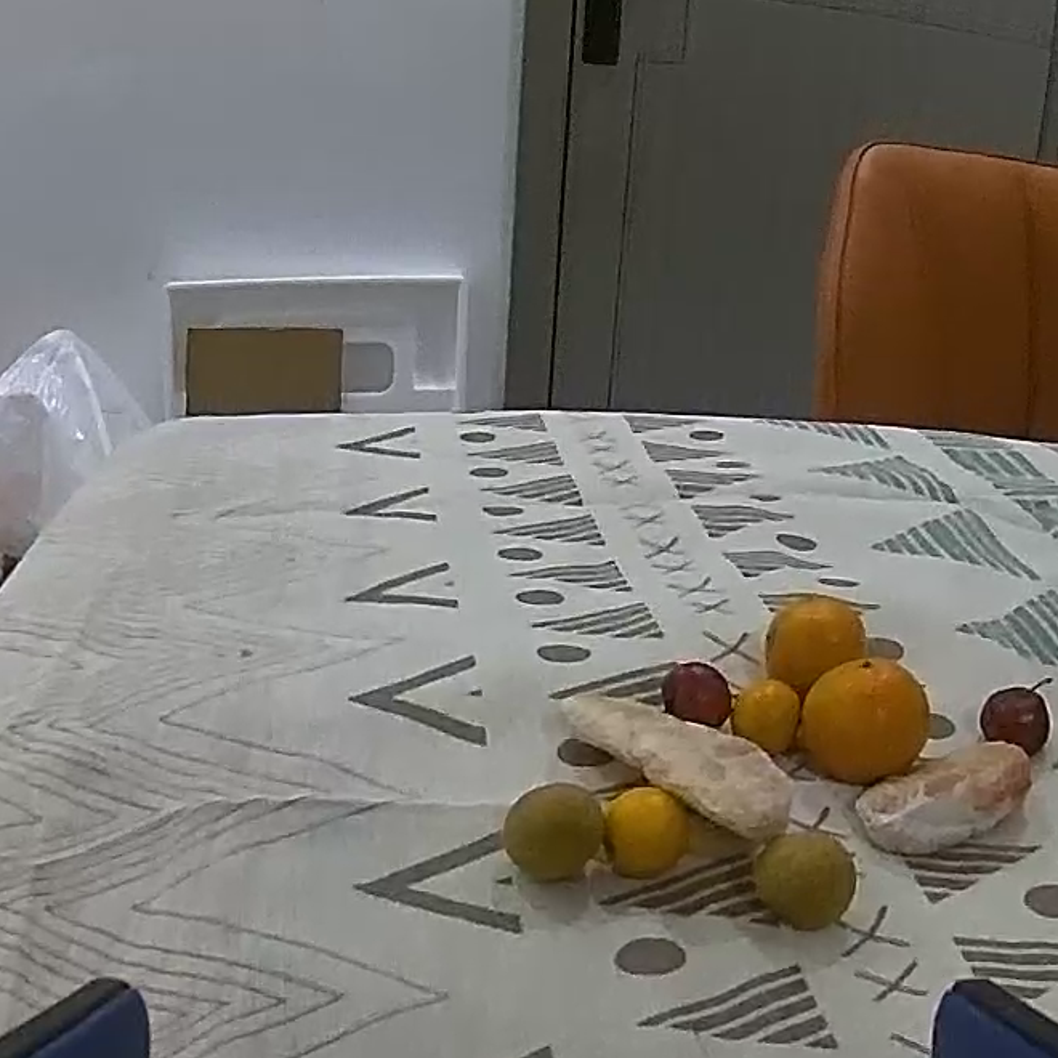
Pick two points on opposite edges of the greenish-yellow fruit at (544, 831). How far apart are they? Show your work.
Physical span ~ 2.8 cm
Edge pixels: (502, 831), (603, 831)
Apparent span = 603 - 502 = 101 px
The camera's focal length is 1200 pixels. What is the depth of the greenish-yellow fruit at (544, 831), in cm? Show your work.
Distance from the camera = focal length * physical span / apparent span = 1200 * 2.8 / 101 = 33.3 cm
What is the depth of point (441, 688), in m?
0.398
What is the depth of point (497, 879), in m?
0.330
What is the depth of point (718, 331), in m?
1.833
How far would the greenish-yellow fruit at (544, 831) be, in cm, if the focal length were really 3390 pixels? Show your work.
Distance from the camera = focal length * physical span / apparent span = 3390 * 2.8 / 101 = 94.0 cm
